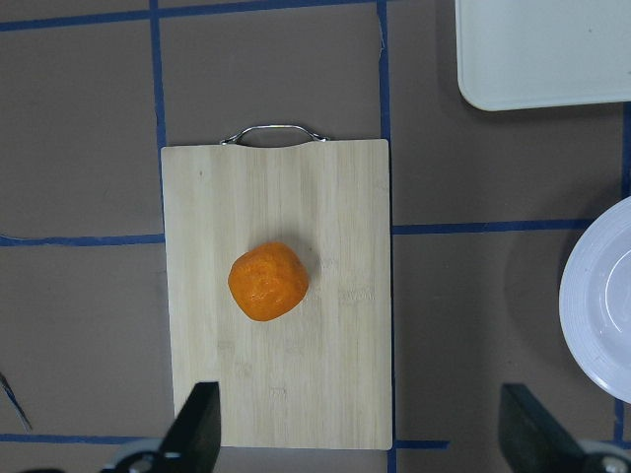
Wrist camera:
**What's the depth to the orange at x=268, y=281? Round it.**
17 in.

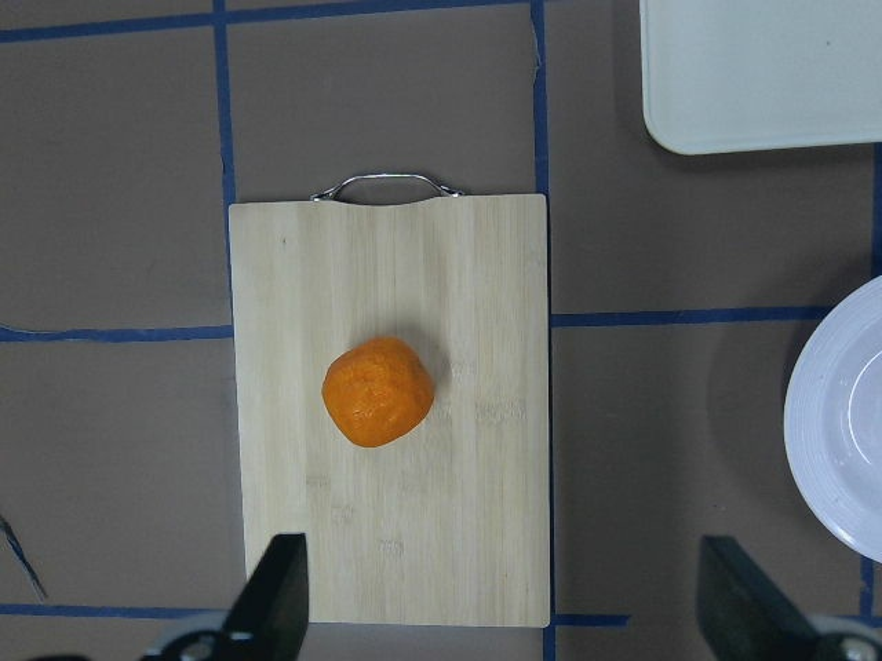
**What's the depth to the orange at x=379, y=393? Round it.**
17 in.

